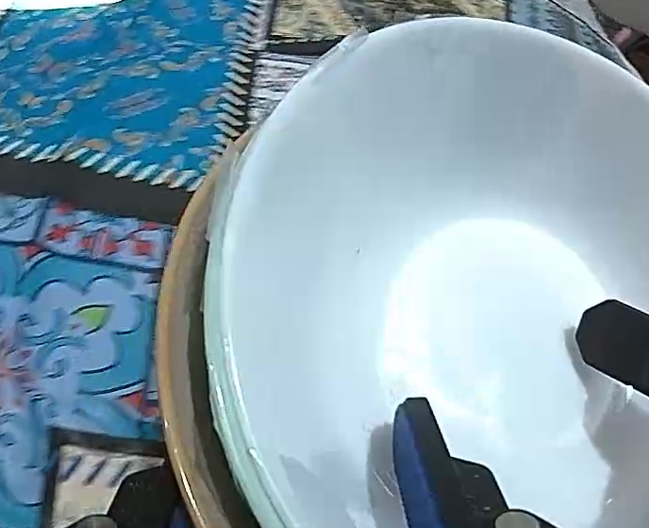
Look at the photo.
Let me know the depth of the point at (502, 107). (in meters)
0.141m
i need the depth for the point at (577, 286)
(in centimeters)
15.5cm
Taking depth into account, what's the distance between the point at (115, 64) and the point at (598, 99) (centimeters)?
30.8cm
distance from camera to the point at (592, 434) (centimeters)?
14.0cm
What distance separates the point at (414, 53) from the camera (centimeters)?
12.3cm
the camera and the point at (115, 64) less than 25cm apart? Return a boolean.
false
